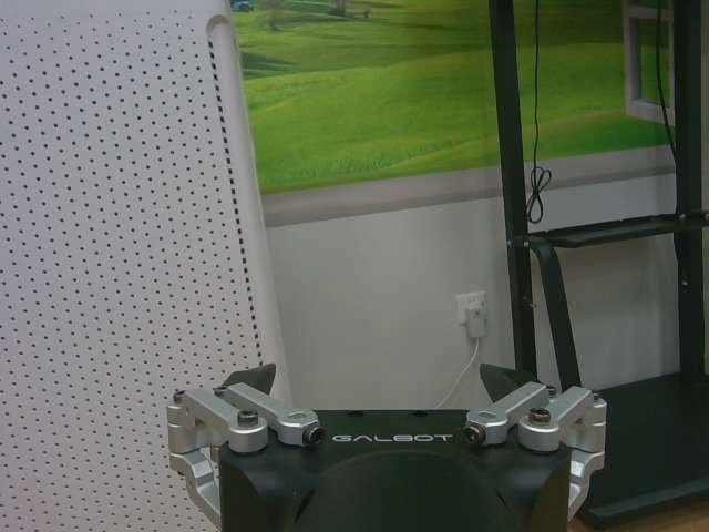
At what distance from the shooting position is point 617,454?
981mm

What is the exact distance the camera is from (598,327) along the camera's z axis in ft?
4.236

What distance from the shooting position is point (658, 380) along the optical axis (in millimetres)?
1281

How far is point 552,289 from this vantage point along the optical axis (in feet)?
3.128

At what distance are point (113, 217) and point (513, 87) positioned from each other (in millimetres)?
894

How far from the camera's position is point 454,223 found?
118.1 centimetres

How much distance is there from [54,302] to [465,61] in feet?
3.476

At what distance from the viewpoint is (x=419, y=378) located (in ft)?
4.022

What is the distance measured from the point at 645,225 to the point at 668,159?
1.247 ft

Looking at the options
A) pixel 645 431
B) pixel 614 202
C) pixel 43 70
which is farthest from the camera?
pixel 614 202

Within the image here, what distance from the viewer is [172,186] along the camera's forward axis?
0.573m

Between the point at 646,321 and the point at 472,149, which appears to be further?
the point at 646,321

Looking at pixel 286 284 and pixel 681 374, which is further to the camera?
pixel 681 374

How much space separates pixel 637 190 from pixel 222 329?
1230mm

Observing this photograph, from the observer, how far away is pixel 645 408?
1155 mm

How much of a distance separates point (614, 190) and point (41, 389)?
1.391 metres

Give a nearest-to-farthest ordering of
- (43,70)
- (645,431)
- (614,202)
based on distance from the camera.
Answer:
(43,70) → (645,431) → (614,202)

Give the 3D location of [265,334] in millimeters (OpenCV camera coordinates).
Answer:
(-131, 88, 626)

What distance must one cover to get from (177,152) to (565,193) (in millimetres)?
1049

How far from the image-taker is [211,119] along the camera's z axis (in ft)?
1.872

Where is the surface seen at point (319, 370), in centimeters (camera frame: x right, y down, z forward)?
(-10.0, 26.6, 118.2)

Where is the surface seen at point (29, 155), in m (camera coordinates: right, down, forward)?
(-0.409, -0.147, 0.540)

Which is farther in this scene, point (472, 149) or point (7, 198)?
point (472, 149)
